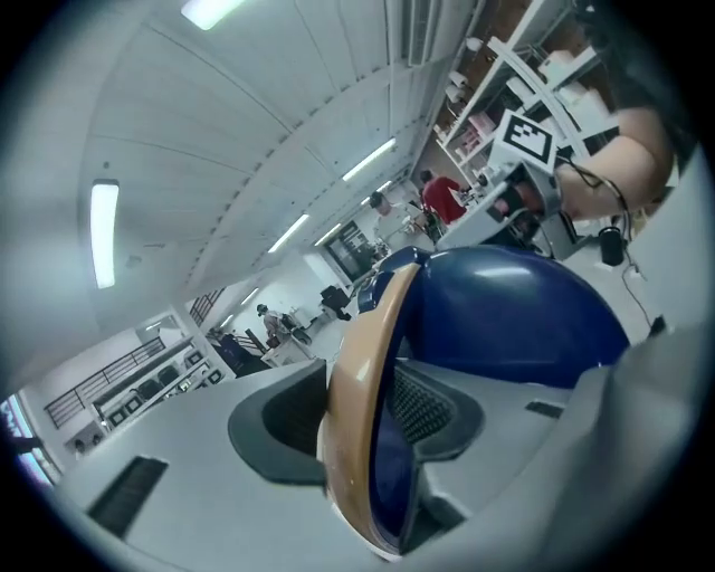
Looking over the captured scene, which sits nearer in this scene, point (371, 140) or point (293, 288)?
point (371, 140)

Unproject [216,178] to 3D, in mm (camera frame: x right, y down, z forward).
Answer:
(-1540, -1129, 1363)

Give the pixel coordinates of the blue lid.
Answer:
[504,317]

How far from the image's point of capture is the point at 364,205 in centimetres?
507.3

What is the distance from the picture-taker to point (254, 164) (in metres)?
1.62

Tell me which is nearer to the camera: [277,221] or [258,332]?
[277,221]

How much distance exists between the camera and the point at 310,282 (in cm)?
504.2

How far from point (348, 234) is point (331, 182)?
196.8cm

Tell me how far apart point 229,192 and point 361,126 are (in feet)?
7.33

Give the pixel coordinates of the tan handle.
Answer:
[355,413]

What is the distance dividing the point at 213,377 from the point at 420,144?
6.71 m

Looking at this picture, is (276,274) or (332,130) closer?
(332,130)

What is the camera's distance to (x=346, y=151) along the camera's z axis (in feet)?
8.68

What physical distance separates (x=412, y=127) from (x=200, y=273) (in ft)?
17.59

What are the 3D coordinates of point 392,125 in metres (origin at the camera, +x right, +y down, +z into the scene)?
(0.717, -3.030, 2.562)

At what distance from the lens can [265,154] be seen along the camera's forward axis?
5.251 feet

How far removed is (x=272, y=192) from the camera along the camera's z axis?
2.37 meters

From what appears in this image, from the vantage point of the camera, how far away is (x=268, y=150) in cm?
157.5

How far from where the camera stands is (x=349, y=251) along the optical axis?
5338mm
